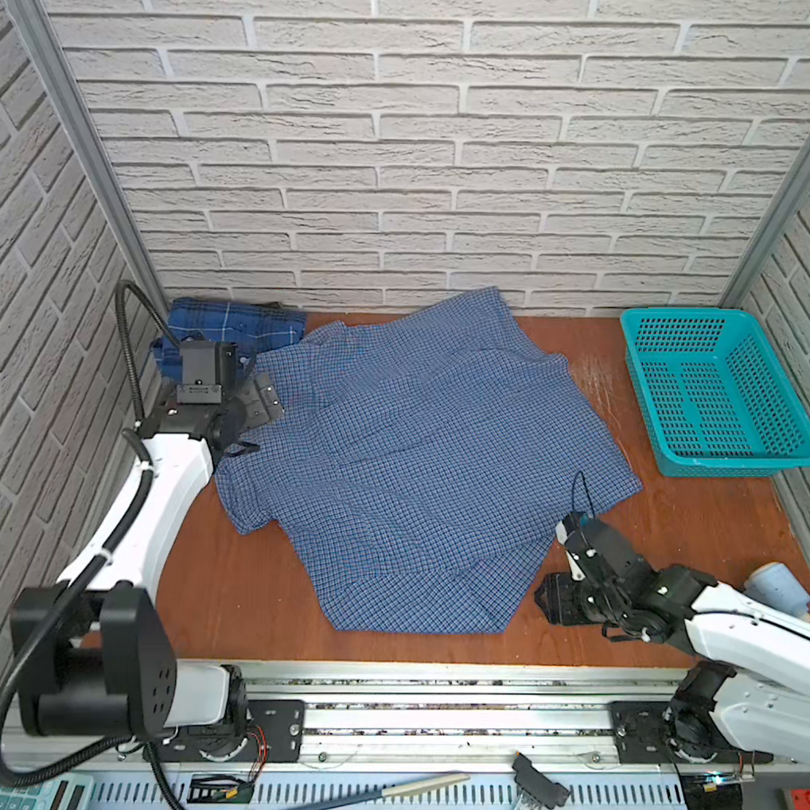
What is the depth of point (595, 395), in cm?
113.2
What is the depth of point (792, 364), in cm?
104.2
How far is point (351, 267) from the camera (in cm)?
117.7
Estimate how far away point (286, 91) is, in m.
0.909
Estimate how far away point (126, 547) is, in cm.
46.2
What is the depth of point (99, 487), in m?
1.026
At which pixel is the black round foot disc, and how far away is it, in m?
(712, 809), 0.717 m
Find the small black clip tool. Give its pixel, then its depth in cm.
(552, 794), 70.5 cm
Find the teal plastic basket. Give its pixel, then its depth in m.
(714, 399), 1.127 m
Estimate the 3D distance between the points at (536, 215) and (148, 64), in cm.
68.9
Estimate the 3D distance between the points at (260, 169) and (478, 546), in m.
0.743
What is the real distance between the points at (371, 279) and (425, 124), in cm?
34.4
